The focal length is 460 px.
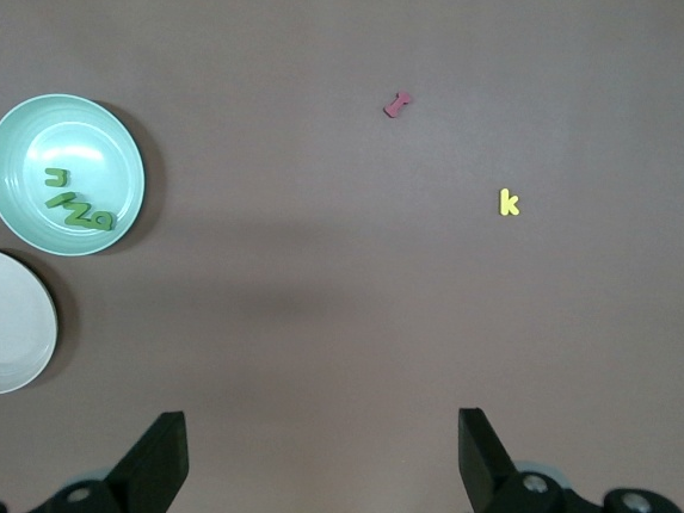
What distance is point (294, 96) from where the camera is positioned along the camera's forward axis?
0.569 meters

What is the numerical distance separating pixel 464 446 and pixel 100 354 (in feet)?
2.061

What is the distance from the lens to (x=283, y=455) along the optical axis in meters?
0.654

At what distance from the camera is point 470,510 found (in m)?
0.654

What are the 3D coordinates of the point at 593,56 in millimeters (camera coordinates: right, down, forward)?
(306, -243, 544)

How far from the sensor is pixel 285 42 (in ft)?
1.834

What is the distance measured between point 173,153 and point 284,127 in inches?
5.75

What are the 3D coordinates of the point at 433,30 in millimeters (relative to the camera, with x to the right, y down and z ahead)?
(111, -274, 548)

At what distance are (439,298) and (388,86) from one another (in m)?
0.277

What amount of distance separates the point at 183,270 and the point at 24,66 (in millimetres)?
320

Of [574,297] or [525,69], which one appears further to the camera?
[574,297]

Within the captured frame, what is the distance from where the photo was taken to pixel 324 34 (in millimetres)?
555

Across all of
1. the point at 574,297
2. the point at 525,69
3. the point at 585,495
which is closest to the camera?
the point at 525,69

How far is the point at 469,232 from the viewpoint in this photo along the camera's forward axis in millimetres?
587

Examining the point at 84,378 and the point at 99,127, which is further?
the point at 84,378

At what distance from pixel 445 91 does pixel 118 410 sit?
0.615 m

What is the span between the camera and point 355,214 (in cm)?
59.1

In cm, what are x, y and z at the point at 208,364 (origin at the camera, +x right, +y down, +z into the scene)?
(-18.2, 14.7, 63.6)

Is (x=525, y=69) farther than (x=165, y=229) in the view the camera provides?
No

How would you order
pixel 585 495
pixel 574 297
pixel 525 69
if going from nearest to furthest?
pixel 525 69
pixel 574 297
pixel 585 495

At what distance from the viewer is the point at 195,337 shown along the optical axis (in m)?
0.630

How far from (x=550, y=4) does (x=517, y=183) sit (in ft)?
0.707

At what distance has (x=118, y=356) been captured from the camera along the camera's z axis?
640mm
